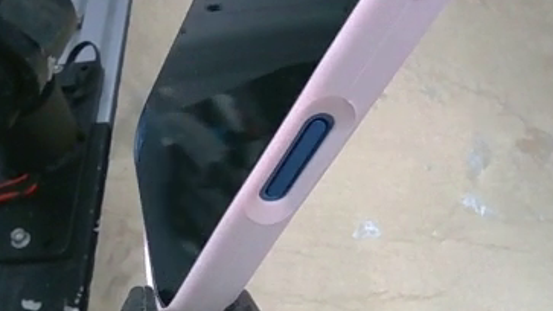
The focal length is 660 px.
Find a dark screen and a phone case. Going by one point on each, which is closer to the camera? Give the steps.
Dark screen: pixel (259, 40), depth ~ 12.0 cm
Phone case: pixel (358, 70), depth ~ 9.8 cm
Comparison: 9.8 < 12.0
Closer to the camera: phone case
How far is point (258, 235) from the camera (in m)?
0.119
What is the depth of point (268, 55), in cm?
11.5
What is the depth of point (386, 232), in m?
0.415
